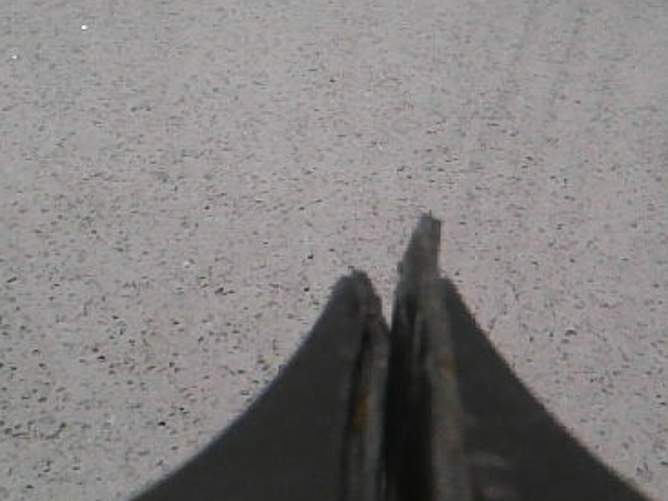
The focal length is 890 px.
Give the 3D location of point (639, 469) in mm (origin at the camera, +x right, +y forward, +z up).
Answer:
(101, 300, -71)

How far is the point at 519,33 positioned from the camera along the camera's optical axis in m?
0.554

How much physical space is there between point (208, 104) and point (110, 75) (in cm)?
6.0

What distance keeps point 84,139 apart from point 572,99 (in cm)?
26.1

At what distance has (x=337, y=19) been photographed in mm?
554

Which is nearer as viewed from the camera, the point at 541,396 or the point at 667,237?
the point at 541,396

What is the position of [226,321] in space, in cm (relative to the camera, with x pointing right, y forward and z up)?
(-4.0, 34.4, -2.6)

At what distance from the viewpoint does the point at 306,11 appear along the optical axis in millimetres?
561

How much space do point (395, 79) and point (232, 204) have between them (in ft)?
0.485

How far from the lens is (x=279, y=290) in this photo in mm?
358

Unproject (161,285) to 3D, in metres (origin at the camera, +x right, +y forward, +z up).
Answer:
(-0.067, 0.358, -0.013)

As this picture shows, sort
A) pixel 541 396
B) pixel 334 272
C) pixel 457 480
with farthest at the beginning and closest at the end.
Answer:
pixel 334 272 → pixel 541 396 → pixel 457 480

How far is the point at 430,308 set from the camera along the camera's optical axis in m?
0.101

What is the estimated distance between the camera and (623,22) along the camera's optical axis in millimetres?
577

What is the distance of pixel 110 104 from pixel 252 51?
0.093m

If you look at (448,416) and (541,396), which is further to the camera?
(541,396)

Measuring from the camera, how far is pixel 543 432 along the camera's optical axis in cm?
7.8

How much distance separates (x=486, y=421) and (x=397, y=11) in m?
0.521

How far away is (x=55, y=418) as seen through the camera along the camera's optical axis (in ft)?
1.008

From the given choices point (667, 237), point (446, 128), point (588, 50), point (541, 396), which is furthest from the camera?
point (588, 50)

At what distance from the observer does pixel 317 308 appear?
351 millimetres

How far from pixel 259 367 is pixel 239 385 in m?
0.010

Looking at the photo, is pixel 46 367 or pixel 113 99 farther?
pixel 113 99
